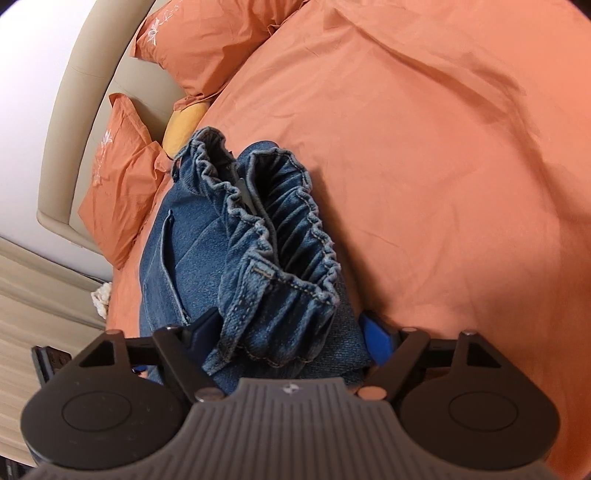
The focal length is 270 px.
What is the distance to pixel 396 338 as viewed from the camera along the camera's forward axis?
94 mm

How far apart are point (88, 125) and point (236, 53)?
2.376ft

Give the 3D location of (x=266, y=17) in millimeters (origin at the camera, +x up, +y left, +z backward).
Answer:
(557, 76, -485)

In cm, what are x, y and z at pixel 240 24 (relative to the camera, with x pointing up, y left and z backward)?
(55.0, 14.3, -49.7)

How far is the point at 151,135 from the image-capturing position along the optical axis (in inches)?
33.33

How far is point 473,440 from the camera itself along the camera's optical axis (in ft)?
0.120

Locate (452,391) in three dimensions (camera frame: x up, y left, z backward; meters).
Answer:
(-0.035, -0.037, -0.052)

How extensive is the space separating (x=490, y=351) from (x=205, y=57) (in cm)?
79.0

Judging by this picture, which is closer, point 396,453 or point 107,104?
point 396,453

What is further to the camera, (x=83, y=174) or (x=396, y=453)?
(x=83, y=174)

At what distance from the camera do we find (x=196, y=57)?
0.568 metres

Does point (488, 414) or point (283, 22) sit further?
point (283, 22)

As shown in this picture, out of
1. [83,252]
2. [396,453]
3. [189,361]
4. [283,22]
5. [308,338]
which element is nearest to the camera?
[396,453]

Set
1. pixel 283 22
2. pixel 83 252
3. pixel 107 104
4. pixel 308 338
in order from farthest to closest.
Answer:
pixel 83 252 > pixel 107 104 > pixel 283 22 > pixel 308 338

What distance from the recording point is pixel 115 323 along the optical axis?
944 millimetres

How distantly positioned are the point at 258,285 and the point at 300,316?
0.022 meters

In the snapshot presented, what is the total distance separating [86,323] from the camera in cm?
145.6

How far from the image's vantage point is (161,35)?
1.770ft

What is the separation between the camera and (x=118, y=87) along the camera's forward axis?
71.6cm

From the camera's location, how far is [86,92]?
679 mm

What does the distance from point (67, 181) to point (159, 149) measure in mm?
669

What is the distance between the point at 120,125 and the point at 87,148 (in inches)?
12.53

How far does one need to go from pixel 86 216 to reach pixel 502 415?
1349 mm
